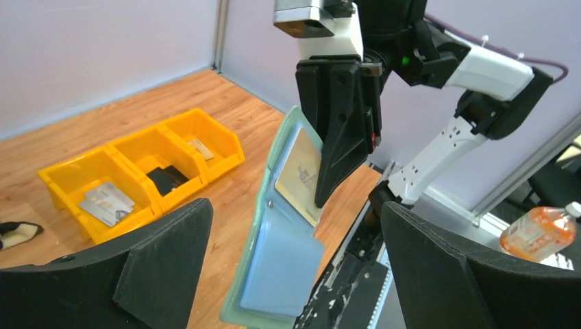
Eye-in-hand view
Need depth of the point at 516,93 from the camera. In metres, please. No need to be exact. about 0.44 meters
The point at 40,42 further away than the point at 5,220? Answer yes or no. yes
Can you tell how far the point at 320,50 is from the camera in metres? No need to be exact. about 0.26 meters
What's the distance from my viewpoint to the point at 212,140 in metres? No need to be exact. about 0.76 meters
The point at 25,16 — depth in metres? No need to be exact. about 0.56 meters
How far does the point at 170,295 sit from the point at 516,93 in metres? No need to be exact. about 0.53 meters
Depth of the point at 170,295 from the viewer in metres? No need to be exact. about 0.10 meters
The point at 40,42 to the point at 25,16, how far in metres? No need to be exact. about 0.05 meters
